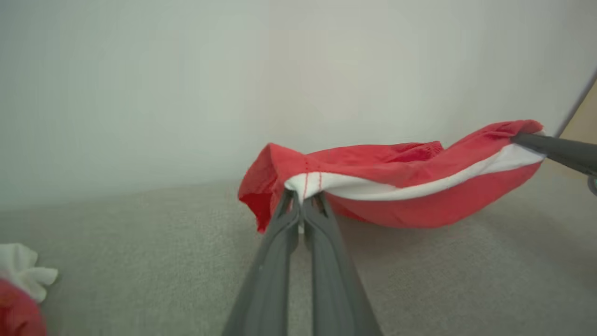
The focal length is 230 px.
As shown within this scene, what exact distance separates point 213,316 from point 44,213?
0.643 ft

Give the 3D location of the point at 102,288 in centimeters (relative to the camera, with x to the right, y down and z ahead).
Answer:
(-12.7, 7.3, 14.3)

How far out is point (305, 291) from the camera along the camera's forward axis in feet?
0.537

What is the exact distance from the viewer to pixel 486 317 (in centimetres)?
17.1

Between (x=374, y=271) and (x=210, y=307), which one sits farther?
(x=374, y=271)

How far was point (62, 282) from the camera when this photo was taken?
0.462 ft

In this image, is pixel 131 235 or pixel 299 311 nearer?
pixel 299 311

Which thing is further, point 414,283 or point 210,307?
point 414,283

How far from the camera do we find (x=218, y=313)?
141 millimetres

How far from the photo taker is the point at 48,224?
0.183 meters

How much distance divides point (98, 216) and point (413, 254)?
297 millimetres

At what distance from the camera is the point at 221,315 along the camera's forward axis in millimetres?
142

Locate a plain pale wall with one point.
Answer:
(233, 70)

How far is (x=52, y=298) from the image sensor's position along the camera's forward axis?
5.15 inches

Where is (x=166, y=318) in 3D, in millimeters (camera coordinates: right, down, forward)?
(-79, 85, 134)

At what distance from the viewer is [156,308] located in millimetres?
138

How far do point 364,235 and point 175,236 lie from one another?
0.586ft
